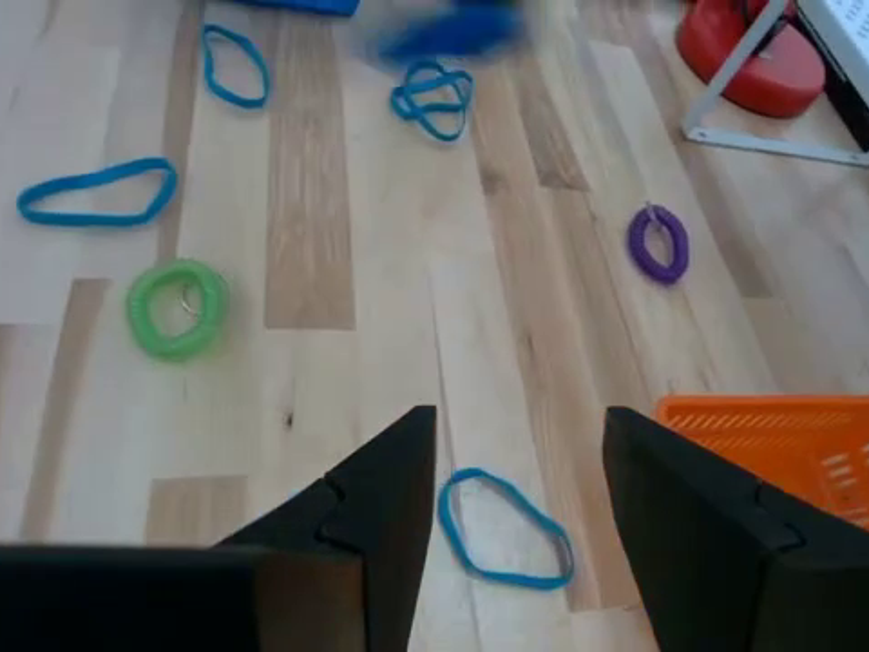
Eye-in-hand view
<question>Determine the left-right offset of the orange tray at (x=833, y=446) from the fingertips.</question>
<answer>right 19.7 cm</answer>
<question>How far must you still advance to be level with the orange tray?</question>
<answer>approximately 19.2 cm</answer>
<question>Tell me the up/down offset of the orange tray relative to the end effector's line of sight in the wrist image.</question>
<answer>down 12.2 cm</answer>
